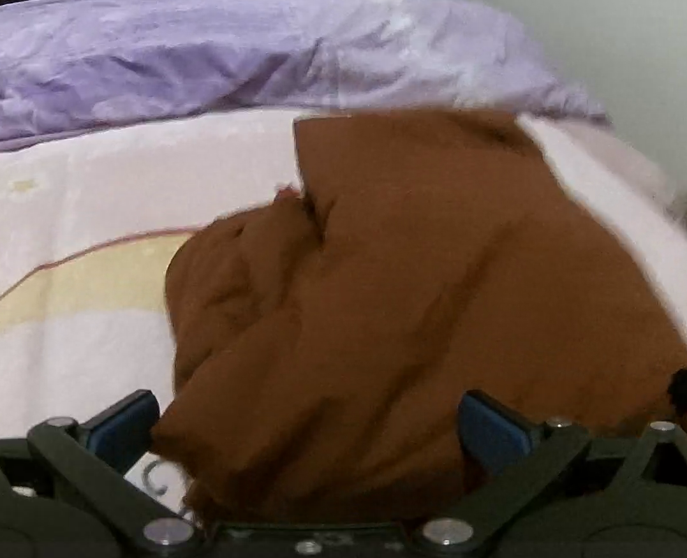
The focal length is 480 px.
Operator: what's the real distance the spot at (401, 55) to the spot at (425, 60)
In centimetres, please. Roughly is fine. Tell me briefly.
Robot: Roughly 4 cm.
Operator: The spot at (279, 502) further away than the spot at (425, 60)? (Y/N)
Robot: N
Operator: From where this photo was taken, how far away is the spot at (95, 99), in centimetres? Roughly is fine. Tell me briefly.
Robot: About 49 cm.
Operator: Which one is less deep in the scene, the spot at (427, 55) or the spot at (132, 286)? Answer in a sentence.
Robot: It's the spot at (132, 286).
